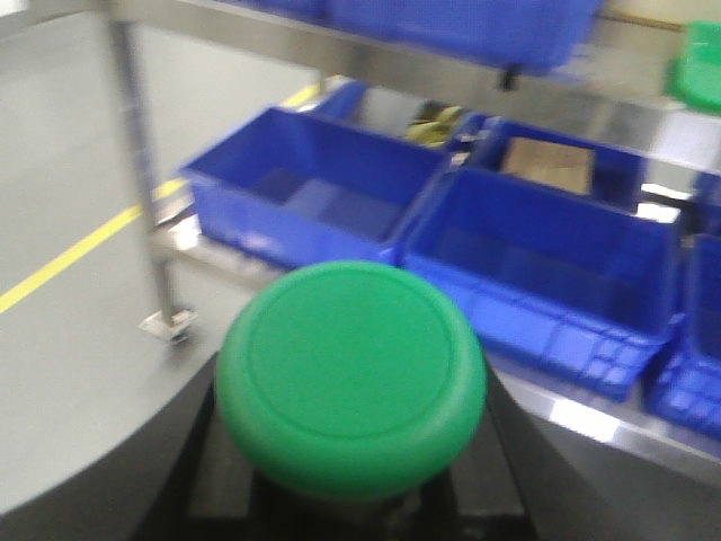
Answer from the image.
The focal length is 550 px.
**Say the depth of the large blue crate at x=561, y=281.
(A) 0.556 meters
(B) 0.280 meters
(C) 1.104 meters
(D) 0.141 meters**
C

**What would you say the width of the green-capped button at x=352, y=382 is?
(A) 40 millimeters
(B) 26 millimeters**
A

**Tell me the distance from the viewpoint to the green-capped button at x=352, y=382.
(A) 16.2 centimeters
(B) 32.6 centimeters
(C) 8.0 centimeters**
C

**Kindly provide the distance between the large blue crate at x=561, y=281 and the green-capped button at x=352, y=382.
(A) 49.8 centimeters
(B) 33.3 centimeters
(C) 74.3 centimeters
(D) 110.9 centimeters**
D

